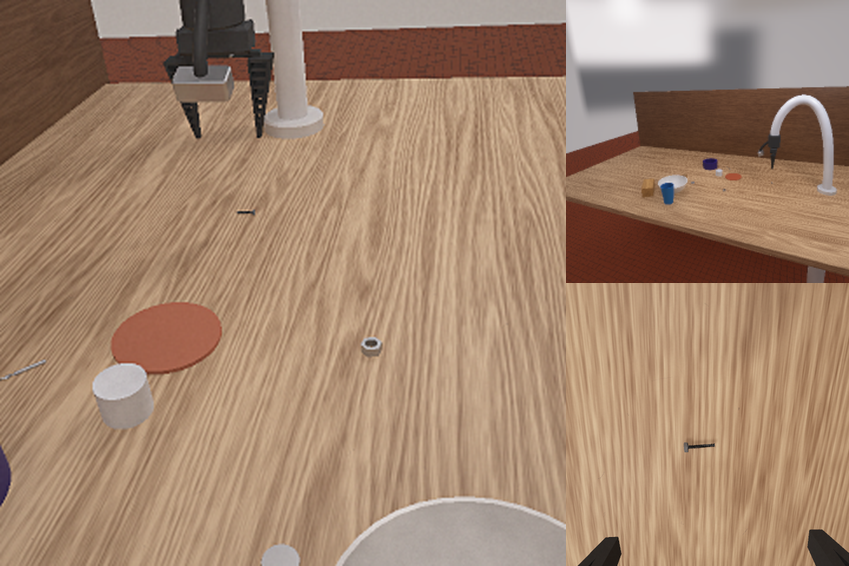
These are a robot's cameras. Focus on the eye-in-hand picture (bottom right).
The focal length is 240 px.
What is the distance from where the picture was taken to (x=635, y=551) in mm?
205

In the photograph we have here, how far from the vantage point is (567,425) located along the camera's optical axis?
0.17 metres

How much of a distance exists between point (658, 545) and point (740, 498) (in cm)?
8.2

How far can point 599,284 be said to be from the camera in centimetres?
14.9

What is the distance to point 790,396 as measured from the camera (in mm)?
168

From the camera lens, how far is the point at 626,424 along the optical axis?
173mm

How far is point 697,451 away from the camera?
180mm

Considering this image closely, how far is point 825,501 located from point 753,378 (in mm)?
115

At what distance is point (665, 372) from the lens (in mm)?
163

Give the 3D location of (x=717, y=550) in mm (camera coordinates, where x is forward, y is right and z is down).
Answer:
(205, 9, 108)

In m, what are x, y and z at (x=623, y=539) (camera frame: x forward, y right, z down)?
(0.201, -0.071, 0.096)

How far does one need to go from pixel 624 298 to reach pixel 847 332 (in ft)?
0.47

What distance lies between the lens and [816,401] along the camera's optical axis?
169mm

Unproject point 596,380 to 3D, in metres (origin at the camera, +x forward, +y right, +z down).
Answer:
(0.165, -0.075, -0.029)

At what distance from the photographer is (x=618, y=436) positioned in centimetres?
17.6
